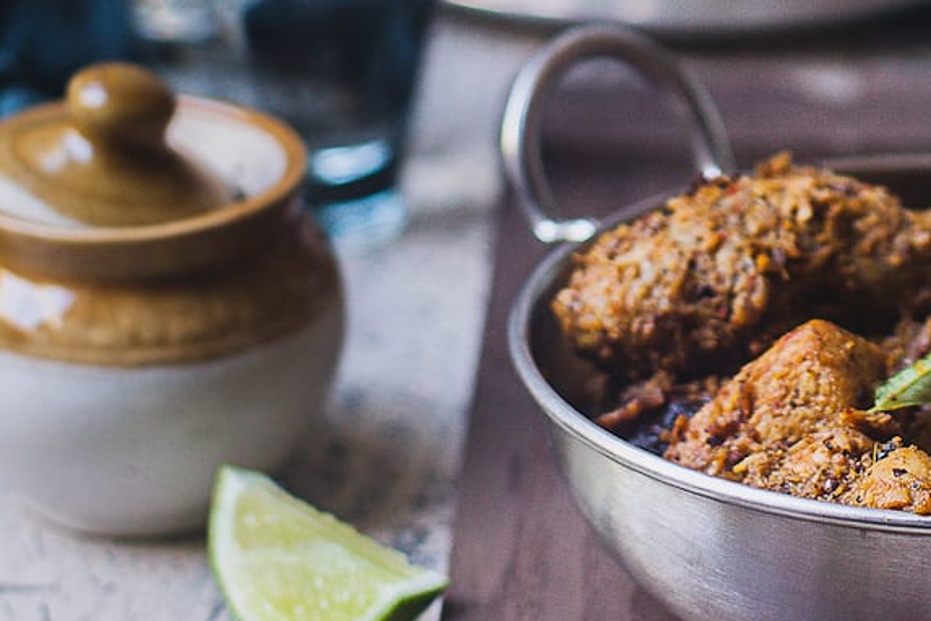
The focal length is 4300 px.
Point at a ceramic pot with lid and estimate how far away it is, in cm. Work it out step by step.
Location: (133, 299)
Edge pixels: (101, 529), (158, 81)
Size in pixels = sqrt((158 - 101)^2 + (529 - 81)^2) = 452 px
Real size: about 7.9 cm
Distance from the camera = focal length * real size / size in pixels = 4300 * 7.9 / 452 = 75.2 cm
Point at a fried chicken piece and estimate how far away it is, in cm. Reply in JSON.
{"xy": [774, 268], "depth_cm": 73.3}
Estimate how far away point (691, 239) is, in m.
0.74
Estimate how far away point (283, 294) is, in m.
0.77
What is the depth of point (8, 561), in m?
0.76
